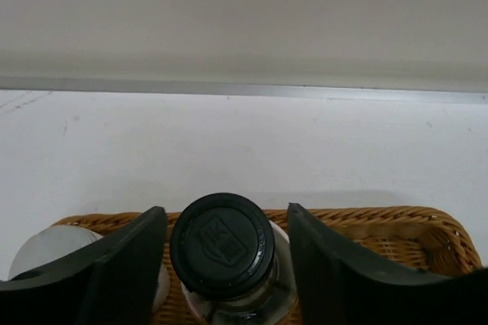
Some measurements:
Input: What is the fingertip distance to the black-capped round bottle, in cm? Tell me briefly.
Output: approx 5.7 cm
Input: Robot, is the wicker tray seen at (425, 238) under 50 cm from your finger tips? Return a boolean.
Output: True
